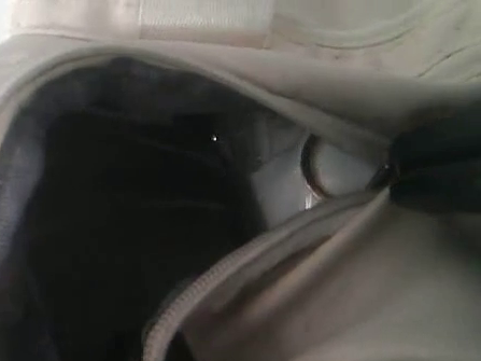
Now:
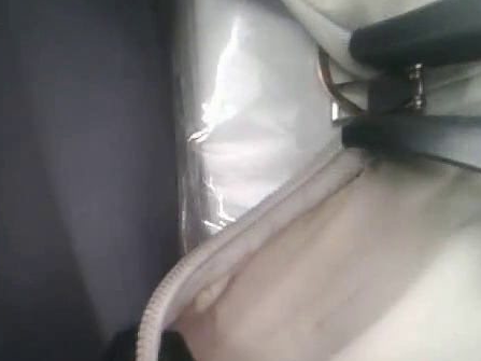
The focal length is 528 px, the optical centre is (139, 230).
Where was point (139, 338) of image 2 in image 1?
on the gripper
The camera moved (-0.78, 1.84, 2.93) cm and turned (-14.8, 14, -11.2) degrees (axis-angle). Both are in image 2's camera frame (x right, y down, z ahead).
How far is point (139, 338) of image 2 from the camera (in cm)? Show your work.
Match in image 1: it moves with the camera, so can't triangulate
Depth by eye ≈ 10.8 cm
